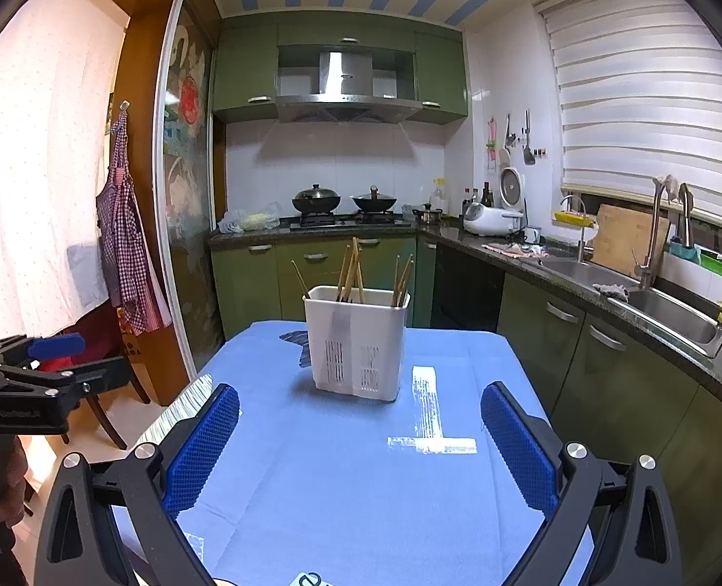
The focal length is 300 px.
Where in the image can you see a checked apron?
(128, 257)

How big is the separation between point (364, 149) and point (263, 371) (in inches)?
81.06

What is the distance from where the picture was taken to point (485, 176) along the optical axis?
1889 mm

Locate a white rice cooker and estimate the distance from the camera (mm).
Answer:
(493, 216), 1468 mm

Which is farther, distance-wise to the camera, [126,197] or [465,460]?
[126,197]

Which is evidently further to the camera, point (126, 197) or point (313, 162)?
point (313, 162)

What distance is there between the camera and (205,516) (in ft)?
0.74

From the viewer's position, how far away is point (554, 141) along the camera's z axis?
4.026 feet

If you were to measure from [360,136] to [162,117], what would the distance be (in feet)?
5.03

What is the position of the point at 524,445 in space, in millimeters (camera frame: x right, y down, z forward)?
(53, 48, 76)

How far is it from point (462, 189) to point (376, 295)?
1952 millimetres

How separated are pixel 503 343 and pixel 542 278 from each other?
0.37 metres

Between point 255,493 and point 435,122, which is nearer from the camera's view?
point 255,493

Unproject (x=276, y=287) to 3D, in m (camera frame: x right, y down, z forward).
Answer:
(-0.517, -0.038, 1.788)

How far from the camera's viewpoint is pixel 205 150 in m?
1.56

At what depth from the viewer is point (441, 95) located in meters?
1.73

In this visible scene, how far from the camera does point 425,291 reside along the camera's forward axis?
1.82 m

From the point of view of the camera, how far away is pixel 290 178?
2092 mm

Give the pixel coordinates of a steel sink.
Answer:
(671, 316)

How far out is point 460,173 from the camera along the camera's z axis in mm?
2053
